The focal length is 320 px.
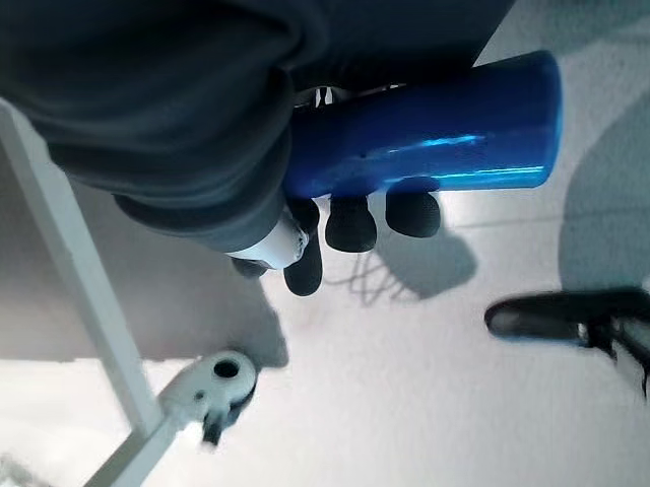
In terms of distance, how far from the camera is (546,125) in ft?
0.30

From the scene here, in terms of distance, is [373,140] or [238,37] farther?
[373,140]

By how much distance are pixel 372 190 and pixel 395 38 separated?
49 millimetres

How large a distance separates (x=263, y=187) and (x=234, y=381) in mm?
472

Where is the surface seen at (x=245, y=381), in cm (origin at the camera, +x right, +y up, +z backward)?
(-10.1, -19.3, -50.0)

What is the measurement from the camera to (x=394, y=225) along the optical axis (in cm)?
12.9

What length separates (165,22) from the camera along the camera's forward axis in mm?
44

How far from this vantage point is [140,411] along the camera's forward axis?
0.39 m

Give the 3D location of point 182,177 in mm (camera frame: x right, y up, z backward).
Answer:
(-25, 16, -62)

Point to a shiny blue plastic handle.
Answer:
(427, 127)

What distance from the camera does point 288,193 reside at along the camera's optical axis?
0.404 ft

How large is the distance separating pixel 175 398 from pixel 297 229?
0.43m

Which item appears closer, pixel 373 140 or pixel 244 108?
pixel 244 108

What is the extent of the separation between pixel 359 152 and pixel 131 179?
2.88 inches

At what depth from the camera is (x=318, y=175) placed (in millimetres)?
118

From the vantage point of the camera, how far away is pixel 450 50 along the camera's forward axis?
86mm

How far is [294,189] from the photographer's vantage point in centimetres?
12.2

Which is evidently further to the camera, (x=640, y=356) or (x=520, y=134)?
(x=640, y=356)
